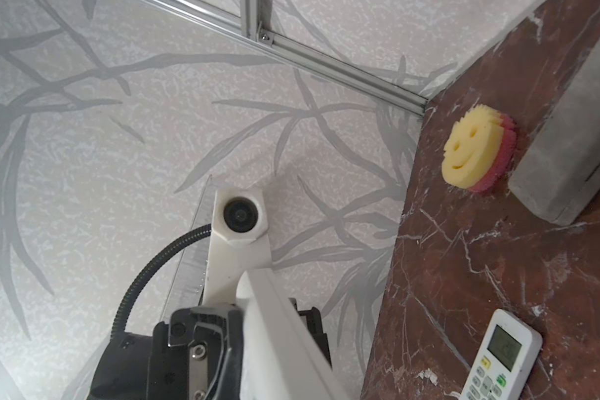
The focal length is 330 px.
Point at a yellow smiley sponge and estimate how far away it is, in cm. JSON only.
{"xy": [479, 146], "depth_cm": 40.9}
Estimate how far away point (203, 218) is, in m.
0.67
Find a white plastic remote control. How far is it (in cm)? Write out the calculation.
Location: (502, 364)
Opposite edges: (471, 370), (521, 392)
Apparent size = sqrt((521 - 471)^2 + (392 - 370)^2) = 55 px
Physical size: about 5.1 cm
Depth = focal length * physical size / apparent size = 330 * 5.1 / 55 = 30.6 cm
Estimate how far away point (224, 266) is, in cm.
21.2
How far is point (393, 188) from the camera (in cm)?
77.5
